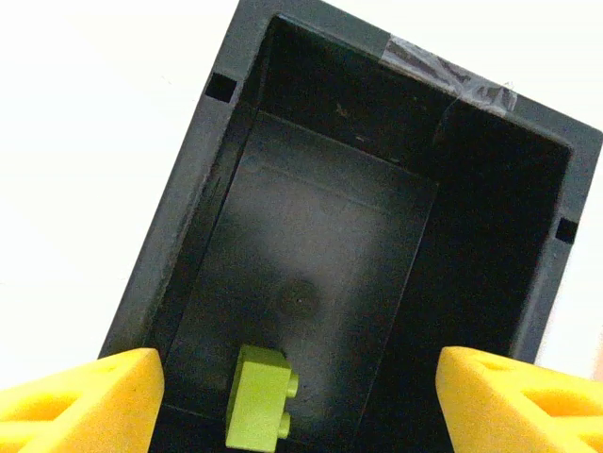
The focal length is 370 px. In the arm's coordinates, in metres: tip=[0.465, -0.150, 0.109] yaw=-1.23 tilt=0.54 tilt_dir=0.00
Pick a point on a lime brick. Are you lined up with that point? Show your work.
Lime brick: pixel (259, 396)
Where the gripper would land: (263, 312)
Offset right in the picture: about -0.006 m
Offset up in the picture: about -0.028 m
Picture right, in the arm's axes = (cos(yaw), sin(yaw)) = (cos(-1.23), sin(-1.23)) = (0.334, -0.942)
Picture up, in the arm's axes = (-sin(yaw), cos(yaw)) = (0.942, 0.334)
Move = offset right * picture right + offset up * picture up = -0.006 * (0.334, -0.942) + (-0.028) * (0.942, 0.334) = (-0.028, -0.004) m
New position = tip + move = (0.465, -0.150) + (-0.028, -0.004) = (0.437, -0.154) m
Distance to move = sqrt((-0.028)^2 + (-0.004)^2) = 0.028 m
Lined up (within 0.02 m)? 0.028 >= 0.02, so no
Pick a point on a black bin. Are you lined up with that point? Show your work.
Black bin: pixel (236, 84)
Where the gripper would land: (263, 312)
Offset right in the picture: about -0.015 m
Offset up in the picture: about 0.073 m
Picture right, in the arm's axes = (cos(yaw), sin(yaw)) = (cos(-1.23), sin(-1.23)) = (0.334, -0.942)
Picture up, in the arm's axes = (-sin(yaw), cos(yaw)) = (0.942, 0.334)
Move = offset right * picture right + offset up * picture up = -0.015 * (0.334, -0.942) + 0.073 * (0.942, 0.334) = (0.064, 0.039) m
New position = tip + move = (0.465, -0.150) + (0.064, 0.039) = (0.529, -0.111) m
Distance to move = sqrt(0.064^2 + 0.039^2) = 0.075 m
Lined up (within 0.02 m)? 0.075 >= 0.02, so no
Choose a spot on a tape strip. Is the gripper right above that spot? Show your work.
Tape strip: pixel (451, 71)
Where the gripper would land: (263, 312)
Offset right in the picture: about 0.048 m
Offset up in the picture: about 0.081 m
Picture right, in the arm's axes = (cos(yaw), sin(yaw)) = (cos(-1.23), sin(-1.23)) = (0.334, -0.942)
Picture up, in the arm's axes = (-sin(yaw), cos(yaw)) = (0.942, 0.334)
Move = offset right * picture right + offset up * picture up = 0.048 * (0.334, -0.942) + 0.081 * (0.942, 0.334) = (0.092, -0.018) m
New position = tip + move = (0.465, -0.150) + (0.092, -0.018) = (0.557, -0.168) m
Distance to move = sqrt(0.092^2 + (-0.018)^2) = 0.094 m
Lined up (within 0.02 m)? 0.094 >= 0.02, so no
